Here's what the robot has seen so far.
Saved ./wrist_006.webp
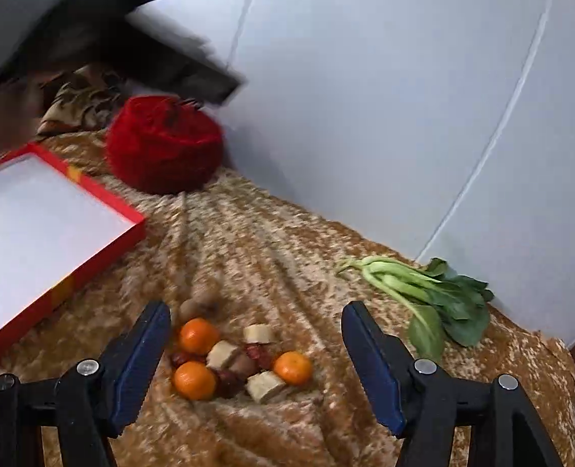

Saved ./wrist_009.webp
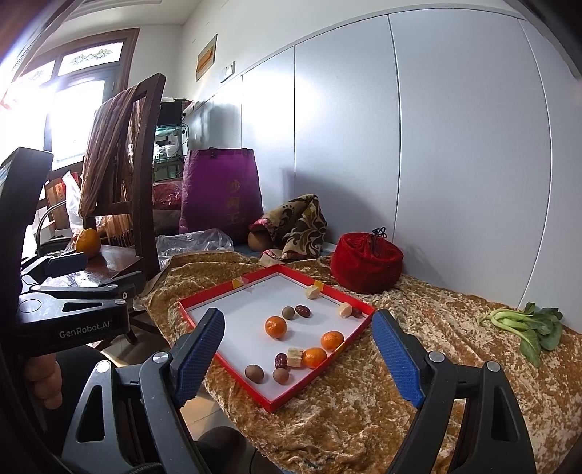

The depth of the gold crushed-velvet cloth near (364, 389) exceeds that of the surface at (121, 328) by 15 cm.
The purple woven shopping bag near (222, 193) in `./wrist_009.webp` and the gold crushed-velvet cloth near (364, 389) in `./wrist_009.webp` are 59 cm apart.
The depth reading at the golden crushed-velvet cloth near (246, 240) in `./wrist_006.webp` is 37 cm.
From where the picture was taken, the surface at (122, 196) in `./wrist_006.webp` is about 36 cm away.
